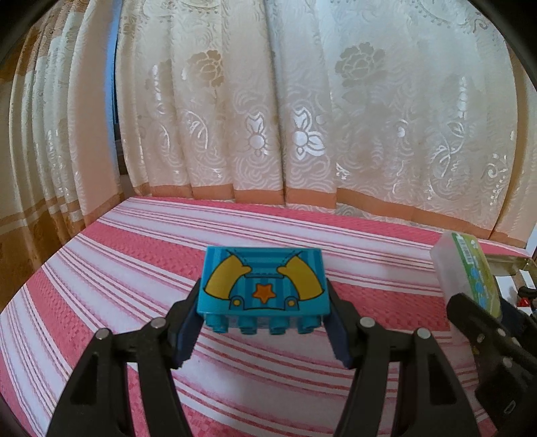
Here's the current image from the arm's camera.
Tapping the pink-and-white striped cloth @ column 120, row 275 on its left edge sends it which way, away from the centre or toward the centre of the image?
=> Toward the centre.
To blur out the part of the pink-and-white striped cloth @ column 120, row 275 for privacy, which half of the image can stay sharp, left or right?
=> Right.
